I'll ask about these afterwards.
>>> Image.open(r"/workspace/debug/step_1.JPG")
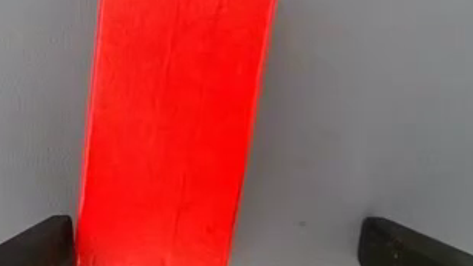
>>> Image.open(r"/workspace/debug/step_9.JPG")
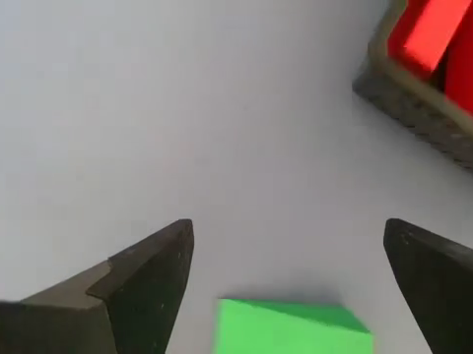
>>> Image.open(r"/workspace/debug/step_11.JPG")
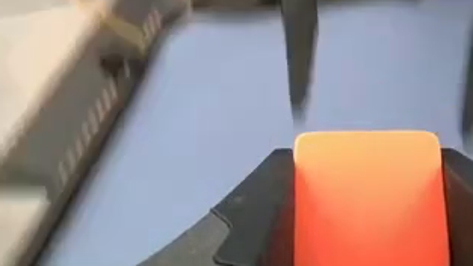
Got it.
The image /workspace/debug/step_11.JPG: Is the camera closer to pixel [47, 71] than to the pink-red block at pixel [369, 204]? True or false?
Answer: False.
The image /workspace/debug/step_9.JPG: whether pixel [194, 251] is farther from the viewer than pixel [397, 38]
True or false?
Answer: True.
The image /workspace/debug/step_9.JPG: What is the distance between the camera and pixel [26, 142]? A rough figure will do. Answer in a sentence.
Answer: Seen from the camera, pixel [26, 142] lies at a depth of 14 centimeters.
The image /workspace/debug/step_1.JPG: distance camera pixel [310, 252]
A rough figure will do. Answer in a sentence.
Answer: The camera depth at pixel [310, 252] is 11 centimeters.
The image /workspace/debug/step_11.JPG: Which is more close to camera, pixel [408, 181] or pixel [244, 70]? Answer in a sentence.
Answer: Between pixel [408, 181] and pixel [244, 70], the one that comes first in depth is pixel [408, 181].
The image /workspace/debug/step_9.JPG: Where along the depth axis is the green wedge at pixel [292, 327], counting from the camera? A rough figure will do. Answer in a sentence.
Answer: The green wedge at pixel [292, 327] has a depth from the camera of 13 centimeters.
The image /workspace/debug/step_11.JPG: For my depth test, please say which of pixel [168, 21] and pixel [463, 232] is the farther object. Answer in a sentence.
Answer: Measured from the camera, the farther of pixel [168, 21] and pixel [463, 232] is pixel [168, 21].
